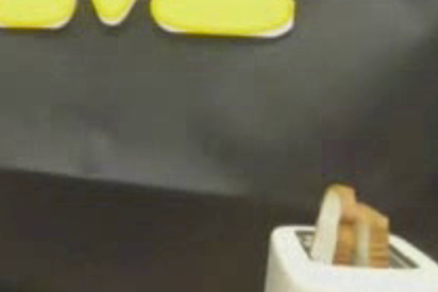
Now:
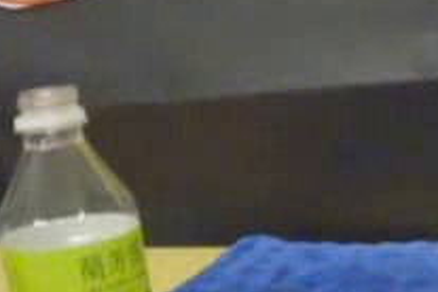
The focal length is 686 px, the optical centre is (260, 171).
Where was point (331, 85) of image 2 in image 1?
[4, 164]
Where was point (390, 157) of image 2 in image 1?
[43, 237]
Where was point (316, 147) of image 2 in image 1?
out of view
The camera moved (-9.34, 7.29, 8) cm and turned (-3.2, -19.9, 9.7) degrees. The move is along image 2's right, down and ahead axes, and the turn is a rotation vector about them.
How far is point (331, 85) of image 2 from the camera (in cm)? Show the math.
In image 1: (4, 164)
Lens distortion: too large to triangulate
Estimated depth: about 68.1 cm
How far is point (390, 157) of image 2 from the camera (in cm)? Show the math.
In image 1: (43, 237)
Lens distortion: too large to triangulate
Estimated depth: about 67.4 cm
